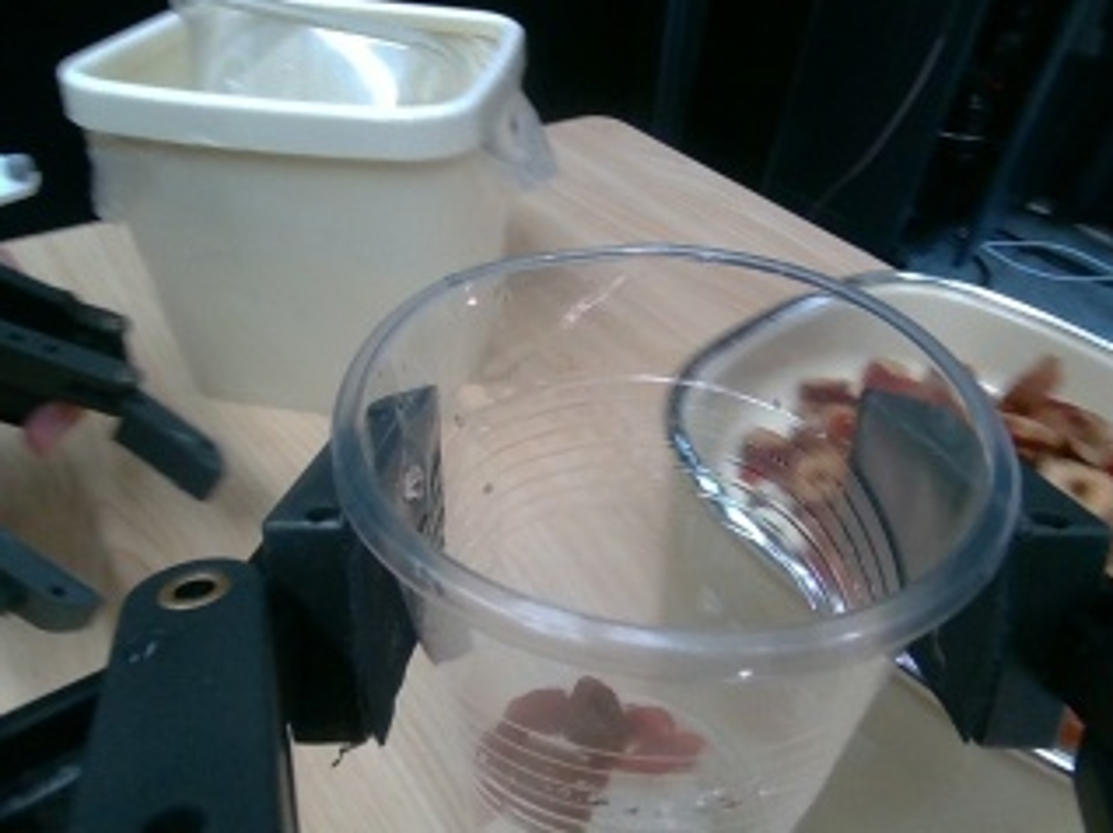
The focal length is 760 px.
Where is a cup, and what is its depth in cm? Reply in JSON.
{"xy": [624, 379], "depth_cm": 13.0}
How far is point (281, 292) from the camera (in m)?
0.319
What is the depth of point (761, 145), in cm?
154.3
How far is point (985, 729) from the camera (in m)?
0.076
